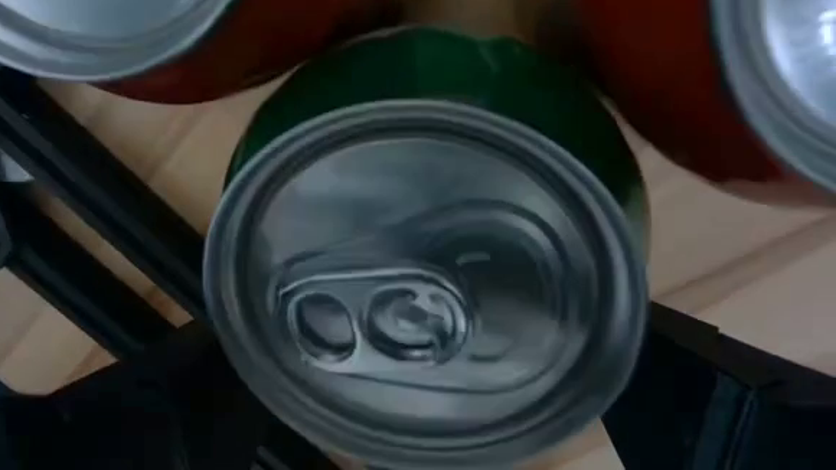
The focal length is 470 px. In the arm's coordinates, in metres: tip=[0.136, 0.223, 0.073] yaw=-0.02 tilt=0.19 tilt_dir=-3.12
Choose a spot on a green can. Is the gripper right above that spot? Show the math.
Green can: at (425, 268)
Going straight down, the gripper lands at: (421, 296)
Error right in the picture ≈ 0.004 m
Error up in the picture ≈ 0.028 m
Picture right, in the arm's axes = (cos(yaw), sin(yaw)) = (cos(-0.02), sin(-0.02)) = (1.000, -0.020)
Picture up, in the arm's axes = (-sin(yaw), cos(yaw)) = (0.020, 1.000)
Move = error right × picture right + error up × picture up = 0.004 × (1.000, -0.020) + 0.028 × (0.020, 1.000) = (0.005, 0.028) m
Goal = tip + move = (0.136, 0.223) + (0.005, 0.028) = (0.141, 0.251) m
Length of the move = √(0.005² + 0.028²) = 0.028 m
Lined up (within 0.02 m)? 0.028 ≥ 0.02, so no
